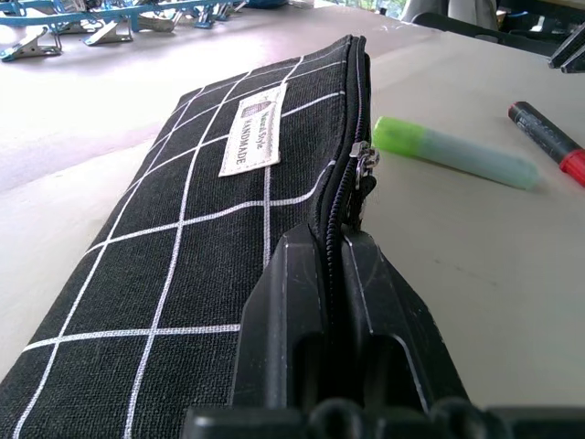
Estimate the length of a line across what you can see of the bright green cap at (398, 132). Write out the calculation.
True size ≈ 2.3 cm
Opposite edges: (393, 152), (401, 121)
Size in pixels = √((401 - 393)² + (152 - 121)²) = 32 px
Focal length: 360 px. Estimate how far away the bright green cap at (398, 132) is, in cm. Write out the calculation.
Depth = focal length × true size / size in pixels = 360 × 2.3 / 32 = 25.9 cm
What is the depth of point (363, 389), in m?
0.065
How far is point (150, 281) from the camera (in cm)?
12.3
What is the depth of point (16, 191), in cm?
21.8
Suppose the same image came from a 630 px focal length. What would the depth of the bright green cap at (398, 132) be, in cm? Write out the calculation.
Depth = focal length × true size / size in pixels = 630 × 2.3 / 32 = 45.3 cm
